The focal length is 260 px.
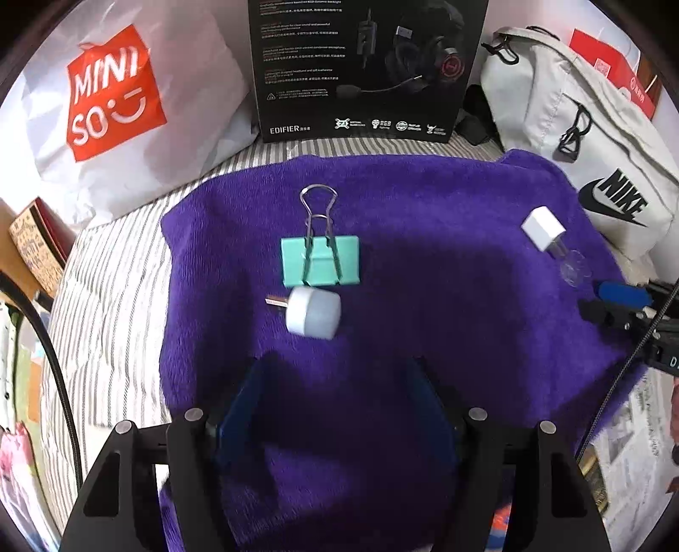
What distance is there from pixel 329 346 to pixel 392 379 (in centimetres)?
3.6

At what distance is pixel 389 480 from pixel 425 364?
59 mm

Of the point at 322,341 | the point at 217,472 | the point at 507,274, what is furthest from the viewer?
the point at 507,274

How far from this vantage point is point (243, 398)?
0.085 metres

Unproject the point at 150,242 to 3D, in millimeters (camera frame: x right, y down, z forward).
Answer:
(-149, -42, 168)

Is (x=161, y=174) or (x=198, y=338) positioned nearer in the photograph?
(x=198, y=338)

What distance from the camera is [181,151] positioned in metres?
0.159

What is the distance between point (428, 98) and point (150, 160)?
25.9cm

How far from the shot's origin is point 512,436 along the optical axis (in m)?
0.061

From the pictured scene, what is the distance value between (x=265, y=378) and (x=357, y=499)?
0.075 m

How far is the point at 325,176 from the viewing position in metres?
0.156

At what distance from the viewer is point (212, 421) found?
0.217ft

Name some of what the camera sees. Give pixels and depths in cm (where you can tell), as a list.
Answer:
- black headset box [368,68]
- teal binder clip [320,260]: 13.8 cm
- small grey-white plug light [312,311]: 11.7 cm
- white shopping bag [115,106]
- purple towel [446,263]: 15.6 cm

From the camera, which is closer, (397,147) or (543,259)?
(543,259)

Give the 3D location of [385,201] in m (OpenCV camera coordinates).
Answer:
(0.035, -0.066, 0.173)

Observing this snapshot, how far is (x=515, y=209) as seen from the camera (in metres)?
0.185

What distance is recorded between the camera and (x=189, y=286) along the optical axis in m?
0.109

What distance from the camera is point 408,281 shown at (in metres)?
0.149
